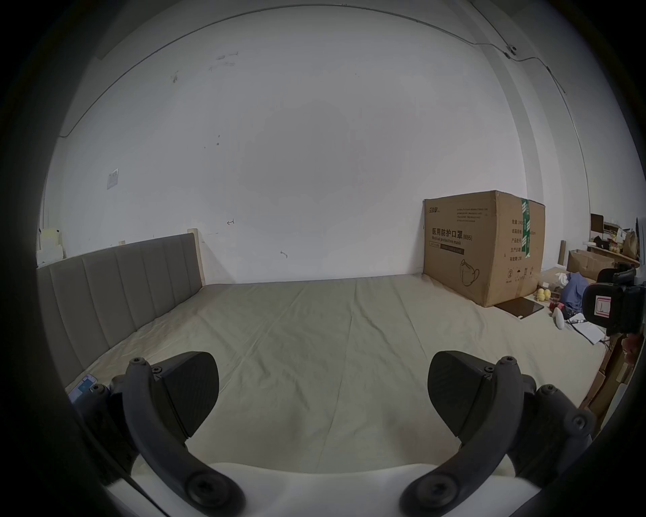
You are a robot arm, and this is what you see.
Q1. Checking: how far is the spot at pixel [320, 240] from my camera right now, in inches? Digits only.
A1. 45.2

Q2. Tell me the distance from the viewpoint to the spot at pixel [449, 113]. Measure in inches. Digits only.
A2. 38.2

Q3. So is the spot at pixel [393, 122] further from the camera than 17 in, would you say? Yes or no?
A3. Yes.

